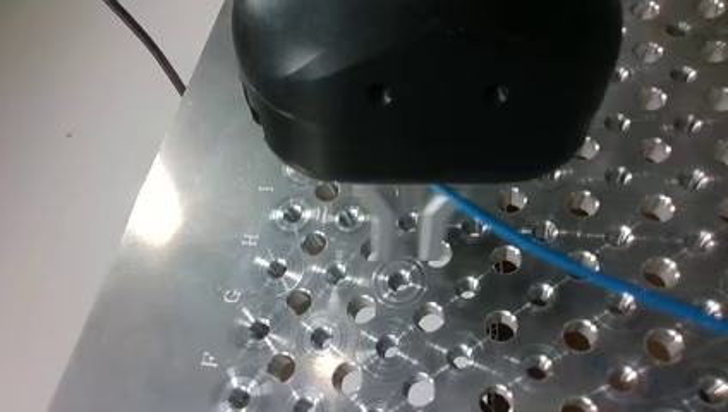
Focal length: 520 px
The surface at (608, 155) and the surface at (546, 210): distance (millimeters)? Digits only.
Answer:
27
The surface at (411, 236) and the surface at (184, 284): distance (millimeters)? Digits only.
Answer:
76
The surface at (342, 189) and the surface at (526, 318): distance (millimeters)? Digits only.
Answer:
72
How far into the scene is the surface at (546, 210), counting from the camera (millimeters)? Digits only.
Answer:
158
